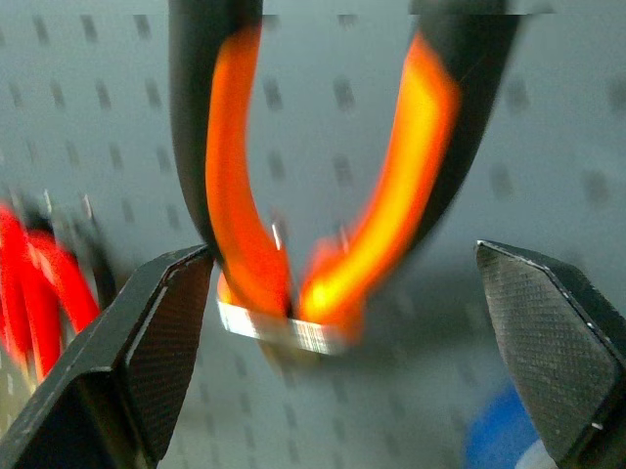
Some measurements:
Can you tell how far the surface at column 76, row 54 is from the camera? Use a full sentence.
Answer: In camera coordinates, the surface at column 76, row 54 has a depth of 147 mm.
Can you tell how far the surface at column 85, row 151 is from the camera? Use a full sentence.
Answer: In camera coordinates, the surface at column 85, row 151 has a depth of 161 mm.
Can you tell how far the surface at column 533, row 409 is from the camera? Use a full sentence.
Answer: In camera coordinates, the surface at column 533, row 409 has a depth of 77 mm.
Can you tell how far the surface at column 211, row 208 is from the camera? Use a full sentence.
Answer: In camera coordinates, the surface at column 211, row 208 has a depth of 72 mm.
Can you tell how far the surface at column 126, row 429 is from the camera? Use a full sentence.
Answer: In camera coordinates, the surface at column 126, row 429 has a depth of 62 mm.
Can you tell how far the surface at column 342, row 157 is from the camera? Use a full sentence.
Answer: In camera coordinates, the surface at column 342, row 157 has a depth of 132 mm.
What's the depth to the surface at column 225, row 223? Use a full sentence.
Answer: In this image, the depth of the surface at column 225, row 223 is roughly 75 mm.
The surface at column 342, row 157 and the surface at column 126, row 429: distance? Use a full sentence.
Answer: distance from the surface at column 342, row 157 to the surface at column 126, row 429 is roughly 100 mm
